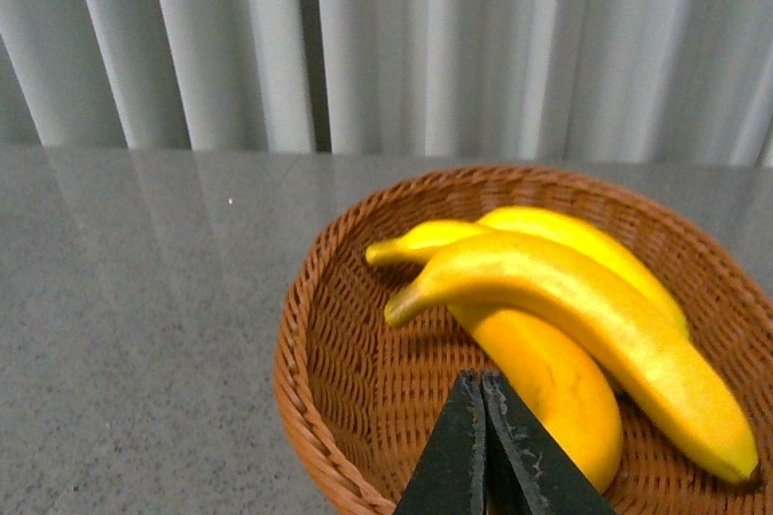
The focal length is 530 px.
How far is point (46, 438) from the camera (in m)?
0.283
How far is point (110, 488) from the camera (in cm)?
25.9
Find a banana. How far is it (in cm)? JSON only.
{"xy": [530, 273], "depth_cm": 28.8}
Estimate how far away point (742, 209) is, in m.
0.527
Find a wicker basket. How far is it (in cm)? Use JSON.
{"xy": [360, 387], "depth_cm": 29.4}
